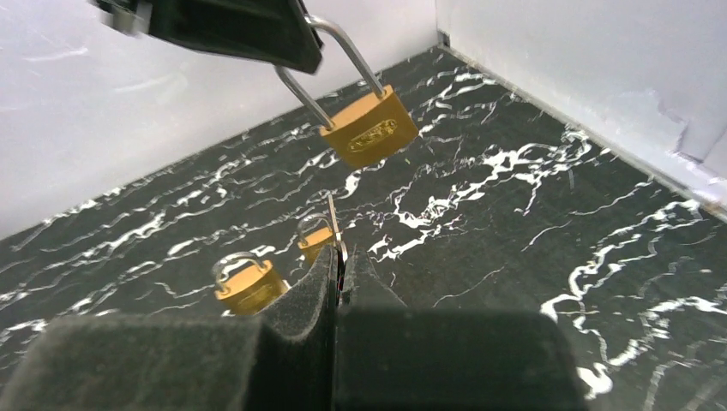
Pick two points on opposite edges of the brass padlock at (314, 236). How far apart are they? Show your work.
Actual span ≈ 3.1 cm
Edge pixels: (298, 245), (331, 228)
Apparent span = sqrt((331 - 298)^2 + (245 - 228)^2) = 37 px
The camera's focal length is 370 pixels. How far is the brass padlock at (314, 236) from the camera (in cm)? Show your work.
Distance = focal length * actual span / apparent span = 370 * 3.1 / 37 = 31.0 cm
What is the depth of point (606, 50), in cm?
35.6
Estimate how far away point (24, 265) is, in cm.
40.3
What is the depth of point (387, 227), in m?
0.350
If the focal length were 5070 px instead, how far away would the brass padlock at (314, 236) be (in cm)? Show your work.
Distance = focal length * actual span / apparent span = 5070 * 3.1 / 37 = 424.8 cm
